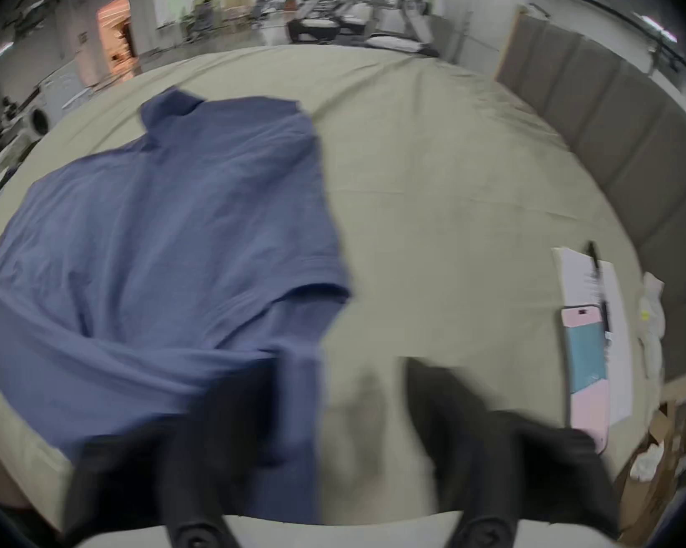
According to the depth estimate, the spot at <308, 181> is 18 centimeters from the camera.
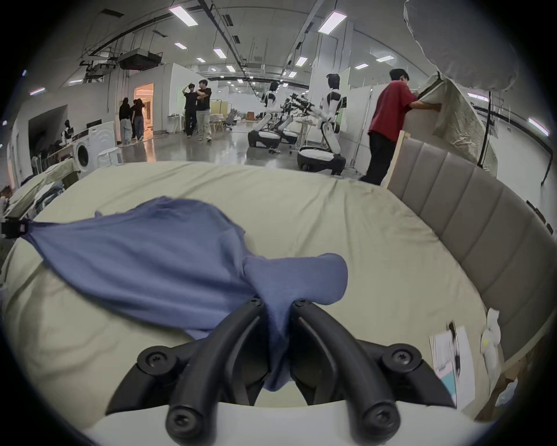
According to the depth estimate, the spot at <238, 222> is 38 centimeters from the camera.
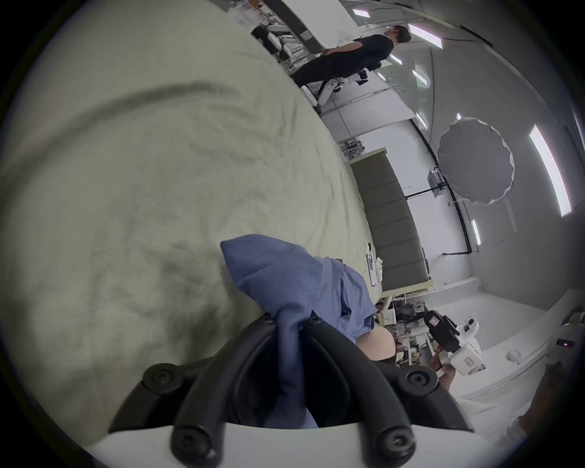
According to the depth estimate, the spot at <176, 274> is 10 centimeters from the camera.
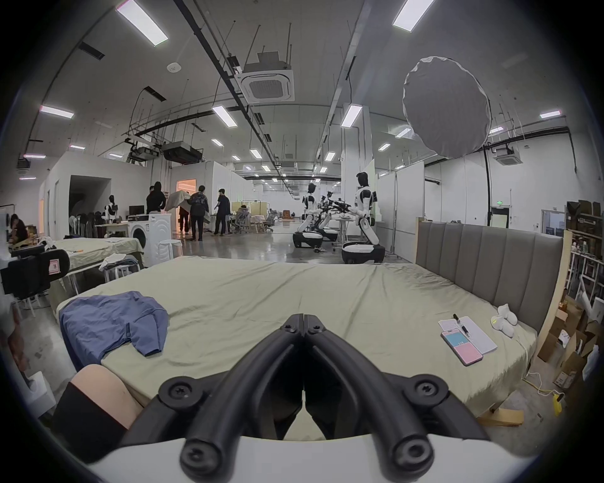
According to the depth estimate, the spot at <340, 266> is 124 centimeters from the camera.
